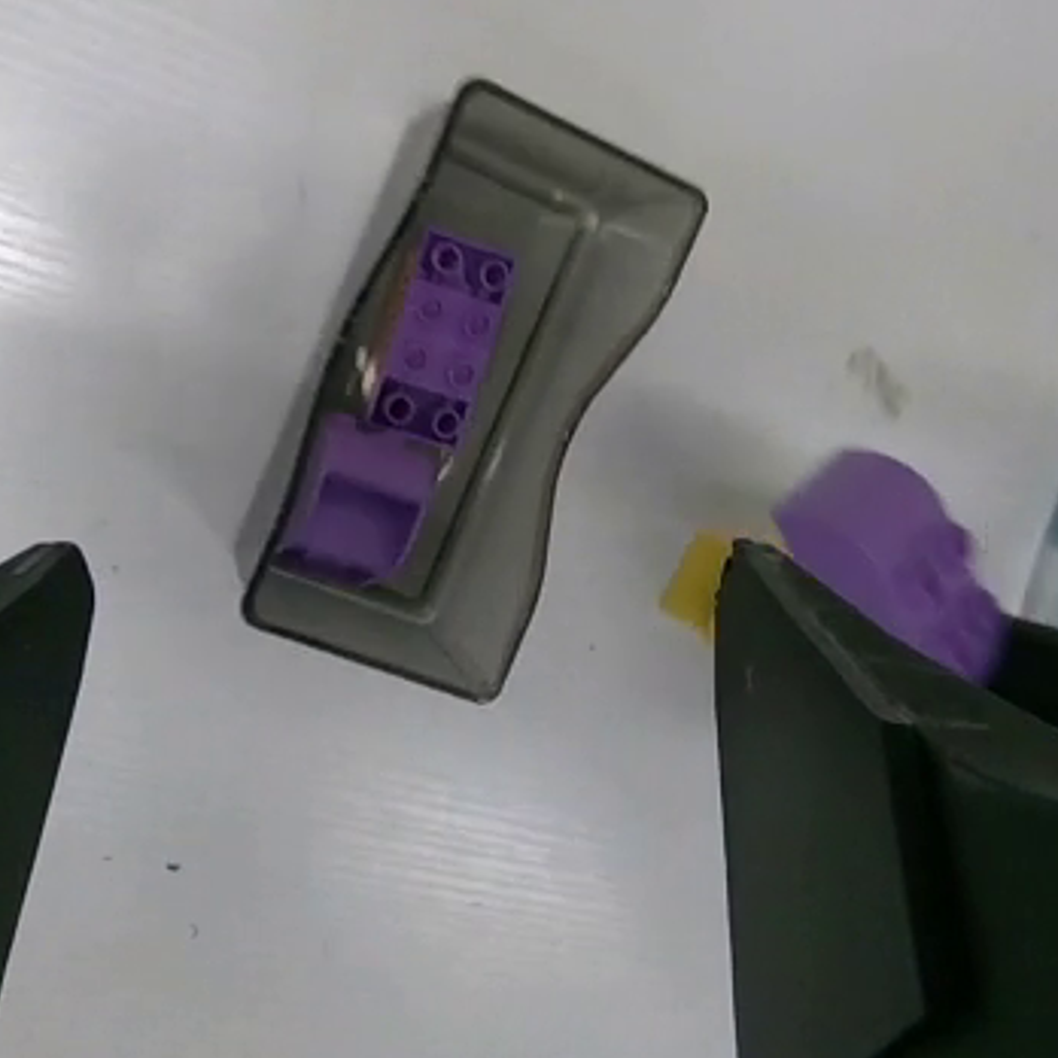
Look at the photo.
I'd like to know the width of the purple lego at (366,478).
1.4 in

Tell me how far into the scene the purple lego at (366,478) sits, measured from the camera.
13.5 in

